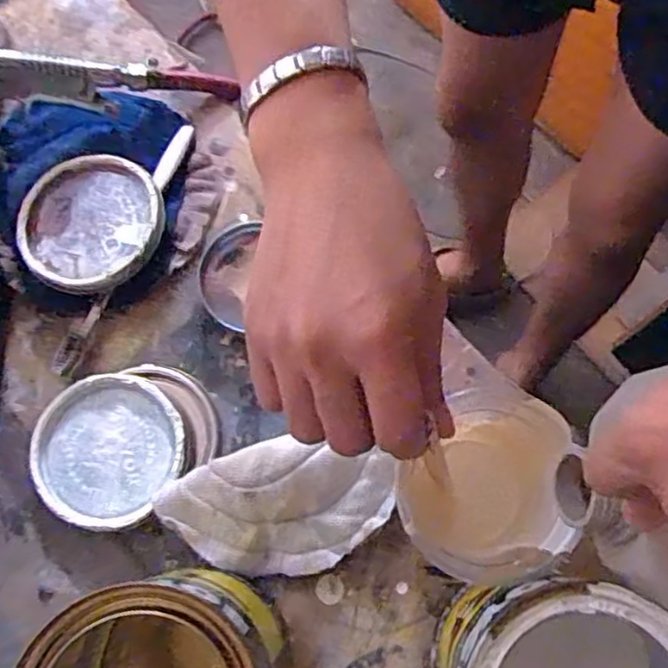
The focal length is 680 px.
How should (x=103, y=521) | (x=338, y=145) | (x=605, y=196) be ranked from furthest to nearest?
(x=605, y=196) > (x=103, y=521) > (x=338, y=145)

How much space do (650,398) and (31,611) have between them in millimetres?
397

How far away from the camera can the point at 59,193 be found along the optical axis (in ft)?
1.531

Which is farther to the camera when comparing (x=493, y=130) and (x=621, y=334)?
(x=621, y=334)

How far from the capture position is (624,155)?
0.701 meters

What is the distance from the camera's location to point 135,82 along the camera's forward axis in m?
0.468

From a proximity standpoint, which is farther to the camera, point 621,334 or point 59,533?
point 621,334

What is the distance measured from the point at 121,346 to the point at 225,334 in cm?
6.7

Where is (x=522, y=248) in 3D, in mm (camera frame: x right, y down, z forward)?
(211, -95, 761)

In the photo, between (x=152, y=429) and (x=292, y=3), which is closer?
(x=292, y=3)

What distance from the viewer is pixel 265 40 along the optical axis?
0.960 feet

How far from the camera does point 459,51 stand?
69.0cm

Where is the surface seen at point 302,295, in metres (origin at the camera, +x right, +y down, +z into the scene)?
(-0.012, -0.015, 0.267)

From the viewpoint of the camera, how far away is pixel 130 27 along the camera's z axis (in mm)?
512

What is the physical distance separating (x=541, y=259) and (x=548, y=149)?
0.116 m

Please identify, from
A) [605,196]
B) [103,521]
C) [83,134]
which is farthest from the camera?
[605,196]

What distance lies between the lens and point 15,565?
0.423 metres

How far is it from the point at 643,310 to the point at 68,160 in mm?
853

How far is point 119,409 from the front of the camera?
0.427m

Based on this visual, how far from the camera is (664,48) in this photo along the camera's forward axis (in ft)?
1.758

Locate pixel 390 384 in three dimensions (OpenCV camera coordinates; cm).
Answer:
(2.2, 1.9, 25.8)

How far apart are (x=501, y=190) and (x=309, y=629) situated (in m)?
0.523

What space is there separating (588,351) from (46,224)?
88.4 cm
